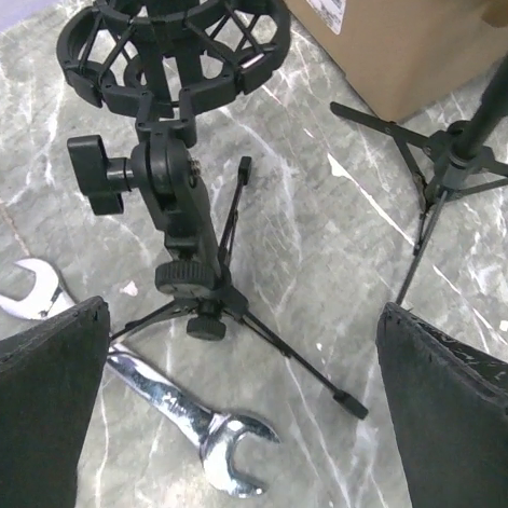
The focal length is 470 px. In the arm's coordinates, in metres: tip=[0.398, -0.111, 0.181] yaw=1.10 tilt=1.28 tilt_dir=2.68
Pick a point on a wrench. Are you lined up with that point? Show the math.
Wrench: pixel (174, 409)
Going straight down, the gripper lands at: (258, 380)
Gap right in the picture ≈ -0.053 m
Gap up in the picture ≈ -0.019 m
Picture right, in the arm's axes = (cos(yaw), sin(yaw)) = (cos(1.10), sin(1.10)) = (0.454, 0.891)
Picture up, in the arm's axes = (-sin(yaw), cos(yaw)) = (-0.891, 0.454)
Move = gap right * picture right + gap up * picture up = -0.053 * (0.454, 0.891) + (-0.019) * (-0.891, 0.454) = (-0.007, -0.056) m
New position = tip + move = (0.398, -0.111) + (-0.007, -0.056) = (0.391, -0.167) m
Length of the move = sqrt((-0.007)^2 + (-0.056)^2) = 0.056 m
Lined up (within 0.02 m)? 0.056 >= 0.02, so no
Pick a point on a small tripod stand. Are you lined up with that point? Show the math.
Small tripod stand: pixel (174, 209)
Going straight down, the gripper lands at: (258, 380)
Gap right in the picture ≈ -0.022 m
Gap up in the picture ≈ 0.030 m
Picture right, in the arm's axes = (cos(yaw), sin(yaw)) = (cos(1.10), sin(1.10)) = (0.454, 0.891)
Picture up, in the arm's axes = (-sin(yaw), cos(yaw)) = (-0.891, 0.454)
Move = gap right * picture right + gap up * picture up = -0.022 * (0.454, 0.891) + 0.030 * (-0.891, 0.454) = (-0.037, -0.006) m
New position = tip + move = (0.398, -0.111) + (-0.037, -0.006) = (0.361, -0.117) m
Length of the move = sqrt((-0.037)^2 + (-0.006)^2) = 0.037 m
Lined up (within 0.02 m)? 0.037 >= 0.02, so no
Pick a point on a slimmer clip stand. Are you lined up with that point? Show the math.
Slimmer clip stand: pixel (465, 145)
Going straight down, the gripper lands at: (258, 380)
Gap right in the picture ≈ 0.119 m
Gap up in the picture ≈ 0.121 m
Picture right, in the arm's axes = (cos(yaw), sin(yaw)) = (cos(1.10), sin(1.10)) = (0.454, 0.891)
Picture up, in the arm's axes = (-sin(yaw), cos(yaw)) = (-0.891, 0.454)
Move = gap right * picture right + gap up * picture up = 0.119 * (0.454, 0.891) + 0.121 * (-0.891, 0.454) = (-0.054, 0.161) m
New position = tip + move = (0.398, -0.111) + (-0.054, 0.161) = (0.344, 0.050) m
Length of the move = sqrt((-0.054)^2 + 0.161^2) = 0.170 m
Lined up (within 0.02 m)? 0.170 >= 0.02, so no
